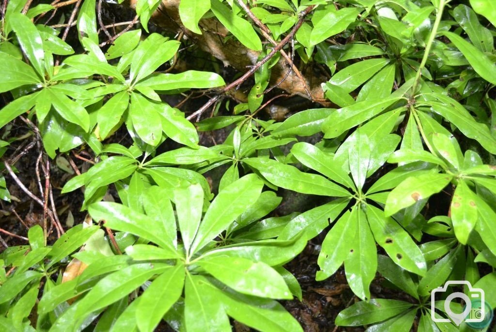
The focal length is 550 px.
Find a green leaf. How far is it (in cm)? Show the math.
Location: (295, 179)
Edges: (242, 161), (348, 195)
Apparent size = √((348 − 242)² + (195 − 161)²) = 111 px
Physical size ≈ 10.8 cm
Distance from the camera = focal length × physical size / apparent size = 550 × 10.8 / 111 = 53.5 cm
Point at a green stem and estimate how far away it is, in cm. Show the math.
Location: (421, 129)
Edges: (410, 106), (434, 154)
Apparent size = √((434 − 410)² + (154 − 106)²) = 54 px
Physical size ≈ 5.4 cm
Distance from the camera = focal length × physical size / apparent size = 550 × 5.4 / 54 = 55.0 cm
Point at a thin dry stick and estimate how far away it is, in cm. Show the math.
Location: (255, 66)
Edges: (188, 119), (313, 6)
Apparent size = √((313 − 188)² + (119 − 6)²) = 169 px
Physical size ≈ 19.0 cm
Distance from the camera = focal length × physical size / apparent size = 550 × 19.0 / 169 = 61.8 cm
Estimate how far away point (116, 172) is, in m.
0.565
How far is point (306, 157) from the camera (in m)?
0.551
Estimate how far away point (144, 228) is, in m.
0.468
